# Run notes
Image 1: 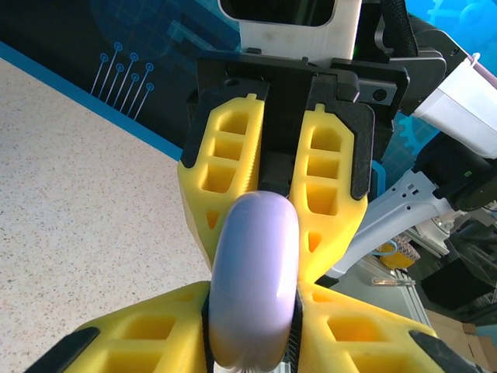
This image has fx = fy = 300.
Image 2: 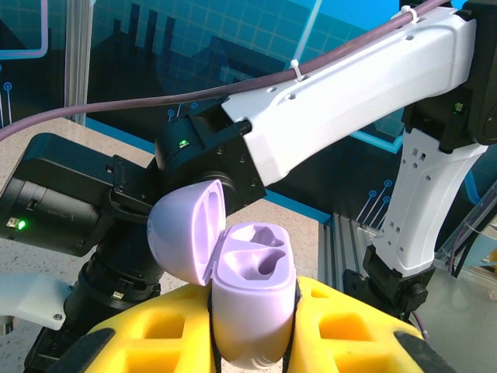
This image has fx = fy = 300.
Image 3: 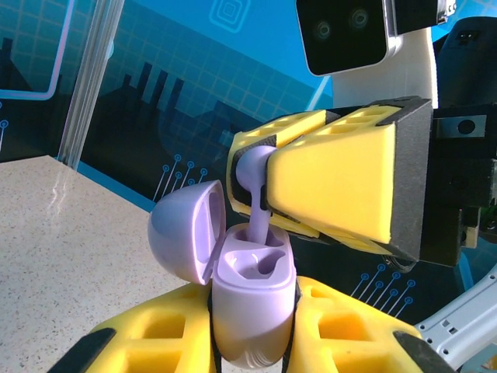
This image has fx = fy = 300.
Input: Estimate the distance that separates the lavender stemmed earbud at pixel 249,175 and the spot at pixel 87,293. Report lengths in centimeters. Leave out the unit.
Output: 45.3
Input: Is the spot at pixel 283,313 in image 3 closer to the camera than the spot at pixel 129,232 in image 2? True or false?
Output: true
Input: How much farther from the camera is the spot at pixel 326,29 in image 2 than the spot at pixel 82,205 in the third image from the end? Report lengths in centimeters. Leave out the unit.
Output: 13.5
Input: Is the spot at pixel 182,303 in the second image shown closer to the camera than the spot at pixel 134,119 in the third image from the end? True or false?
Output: true
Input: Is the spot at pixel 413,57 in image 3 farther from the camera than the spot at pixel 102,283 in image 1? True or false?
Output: false
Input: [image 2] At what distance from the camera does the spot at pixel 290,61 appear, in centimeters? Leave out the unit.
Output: 65.0
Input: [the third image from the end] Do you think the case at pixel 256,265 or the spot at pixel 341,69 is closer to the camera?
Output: case at pixel 256,265
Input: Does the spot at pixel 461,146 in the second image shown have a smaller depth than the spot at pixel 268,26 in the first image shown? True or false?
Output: false
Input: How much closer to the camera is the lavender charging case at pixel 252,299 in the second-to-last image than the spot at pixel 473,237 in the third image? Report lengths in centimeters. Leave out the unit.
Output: 5.6
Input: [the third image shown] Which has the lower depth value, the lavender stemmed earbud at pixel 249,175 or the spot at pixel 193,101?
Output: lavender stemmed earbud at pixel 249,175
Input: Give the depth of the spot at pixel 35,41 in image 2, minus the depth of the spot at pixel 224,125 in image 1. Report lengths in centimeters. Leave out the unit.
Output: 51.0
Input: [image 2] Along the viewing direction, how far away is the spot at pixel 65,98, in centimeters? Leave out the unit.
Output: 76.3
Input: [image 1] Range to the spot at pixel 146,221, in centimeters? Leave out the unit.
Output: 52.5
